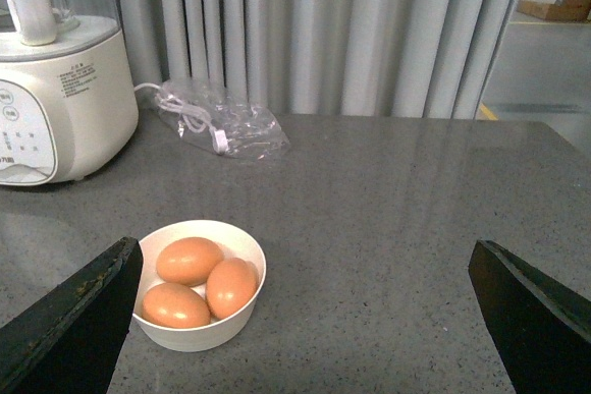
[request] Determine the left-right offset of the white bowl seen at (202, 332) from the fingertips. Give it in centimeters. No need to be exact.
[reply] left by 5 centimeters
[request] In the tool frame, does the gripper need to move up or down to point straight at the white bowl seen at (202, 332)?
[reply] down
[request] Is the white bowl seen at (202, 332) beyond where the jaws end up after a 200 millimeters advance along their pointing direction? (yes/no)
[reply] no
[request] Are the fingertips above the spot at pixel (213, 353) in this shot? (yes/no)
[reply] yes
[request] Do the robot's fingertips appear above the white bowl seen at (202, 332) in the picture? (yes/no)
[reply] yes
